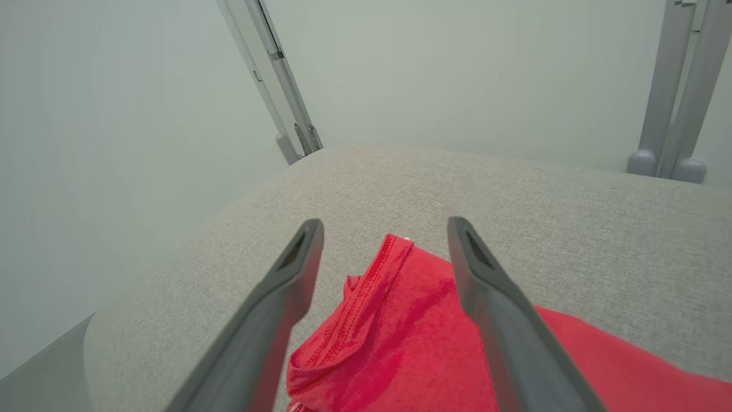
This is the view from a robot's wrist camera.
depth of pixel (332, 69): 91.1 centimeters
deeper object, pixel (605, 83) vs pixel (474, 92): Pixel (474, 92)
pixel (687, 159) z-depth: 47.6 centimeters
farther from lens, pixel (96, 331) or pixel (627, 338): Pixel (96, 331)
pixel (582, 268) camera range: 24.9 centimeters
